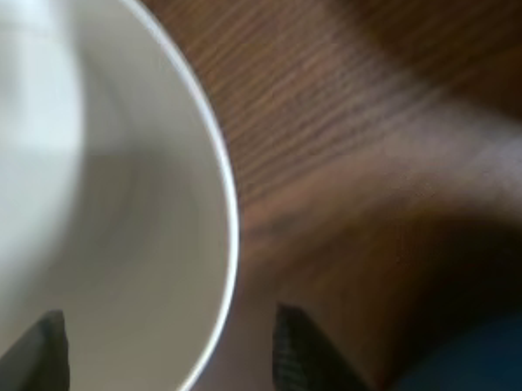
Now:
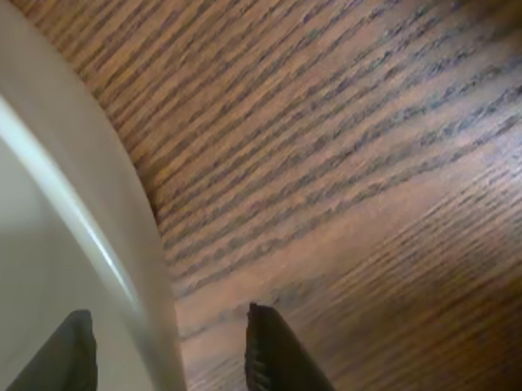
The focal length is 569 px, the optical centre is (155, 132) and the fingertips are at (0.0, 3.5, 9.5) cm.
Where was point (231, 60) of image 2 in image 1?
[253, 74]
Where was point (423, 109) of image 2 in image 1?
[363, 106]
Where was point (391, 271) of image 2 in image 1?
[344, 209]
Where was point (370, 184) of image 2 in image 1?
[333, 152]
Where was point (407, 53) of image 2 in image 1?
[354, 74]
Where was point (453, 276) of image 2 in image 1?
[381, 213]
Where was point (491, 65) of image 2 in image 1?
[400, 83]
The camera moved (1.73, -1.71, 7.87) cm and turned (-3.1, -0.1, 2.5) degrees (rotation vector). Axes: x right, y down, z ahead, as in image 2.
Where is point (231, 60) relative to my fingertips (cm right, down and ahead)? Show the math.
In image 1: (253, 74)
Lens distortion: small
With the camera's turn undone = (253, 74) rotated by (3.1, 0.1, -2.5) degrees = (251, 38)
Parallax in y = 38 - 60 = -22 px
Pixels from centre = 38 - 132 = -94 px
Depth = (focal length * move down - pixels from centre * move ahead) / parallax = (569 * (-1.71) - (-94) * 7.87) / (-22) = (-972.99 - (-739.78)) / (-22) = -233.21 / (-22) = 10.6 cm
Right of the camera = (x - centre x) * depth / focal length = (231 - 155) * 10.6 / 569 = 1.4 cm
Down from the camera = (y - centre y) * depth / focal length = (60 - 132) * 10.6 / 569 = -1.3 cm
Offset = (right, down, depth) - fingertips = (1.4, -1.3, 10.6) - (0.0, 3.5, 9.5) = (1.4, -4.8, 1.1) cm
Between the fingers? no
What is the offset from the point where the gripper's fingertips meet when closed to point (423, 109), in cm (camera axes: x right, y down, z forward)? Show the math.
In image 1: (363, 106)
Lens distortion: small
With the camera's turn undone = (363, 106) rotated by (3.1, 0.1, -2.5) degrees = (363, 66)
Parallax in x = 363 - 423 = -60 px
Pixels from centre = 363 - 155 = 208 px
Depth = (focal length * move right - pixels from centre * move ahead) / parallax = (569 * 1.73 - 208 * 7.87) / (-60) = (984.37 - 1636.96) / (-60) = -652.59 / (-60) = 10.9 cm
Right of the camera = (x - centre x) * depth / focal length = (423 - 155) * 10.9 / 569 = 5.1 cm
Down from the camera = (y - centre y) * depth / focal length = (109 - 132) * 10.9 / 569 = -0.4 cm
Offset = (right, down, depth) - fingertips = (5.1, -0.4, 10.9) - (0.0, 3.5, 9.5) = (5.1, -3.9, 1.4) cm
Between the fingers? no
